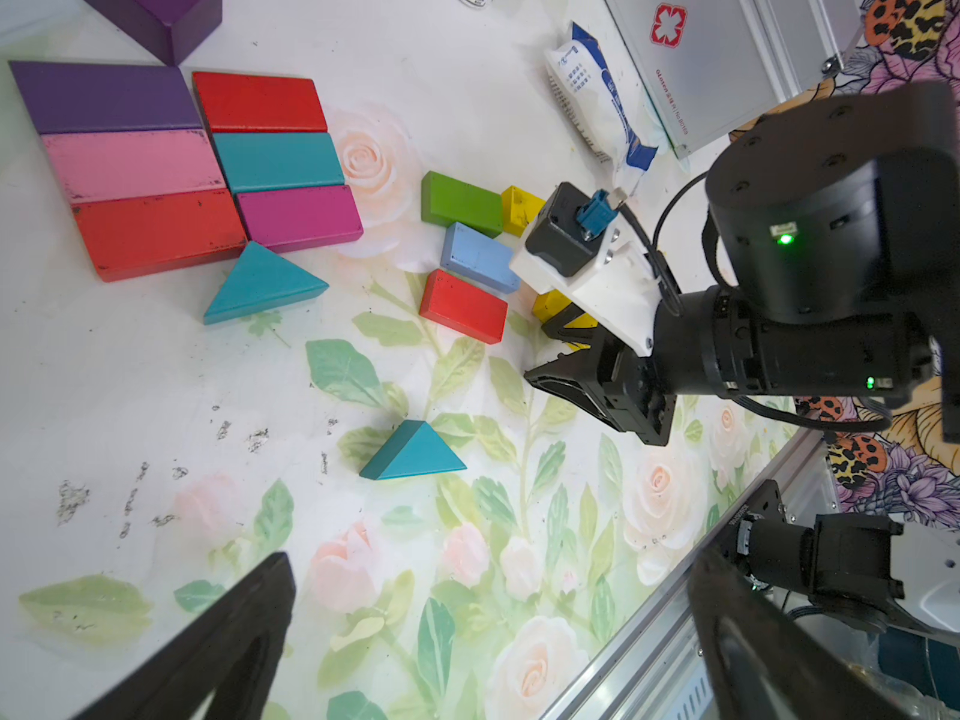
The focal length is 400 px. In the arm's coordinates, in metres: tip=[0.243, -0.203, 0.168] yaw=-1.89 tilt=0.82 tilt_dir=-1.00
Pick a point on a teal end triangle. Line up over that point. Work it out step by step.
Teal end triangle: at (266, 283)
Where the gripper would land: (336, 479)
Error right in the picture ≈ -0.043 m
Error up in the picture ≈ 0.094 m
Picture right, in the arm's axes = (cos(yaw), sin(yaw)) = (cos(-1.89), sin(-1.89)) = (-0.314, -0.949)
Picture up, in the arm's axes = (-sin(yaw), cos(yaw)) = (0.949, -0.314)
Move = error right * picture right + error up * picture up = -0.043 * (-0.314, -0.949) + 0.094 * (0.949, -0.314) = (0.103, 0.011) m
Goal = tip + move = (0.243, -0.203) + (0.103, 0.011) = (0.346, -0.192) m
Distance to move = sqrt(0.103^2 + 0.011^2) = 0.104 m
Already lined up (within 0.02 m)? 0.104 >= 0.02, so no
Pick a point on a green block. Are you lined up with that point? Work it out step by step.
Green block: at (455, 201)
Where the gripper would land: (336, 479)
Error right in the picture ≈ 0.071 m
Error up in the picture ≈ 0.174 m
Picture right, in the arm's axes = (cos(yaw), sin(yaw)) = (cos(-1.89), sin(-1.89)) = (-0.314, -0.949)
Picture up, in the arm's axes = (-sin(yaw), cos(yaw)) = (0.949, -0.314)
Move = error right * picture right + error up * picture up = 0.071 * (-0.314, -0.949) + 0.174 * (0.949, -0.314) = (0.143, -0.122) m
Goal = tip + move = (0.243, -0.203) + (0.143, -0.122) = (0.386, -0.325) m
Distance to move = sqrt(0.143^2 + (-0.122)^2) = 0.188 m
Lined up (within 0.02 m)? 0.188 >= 0.02, so no
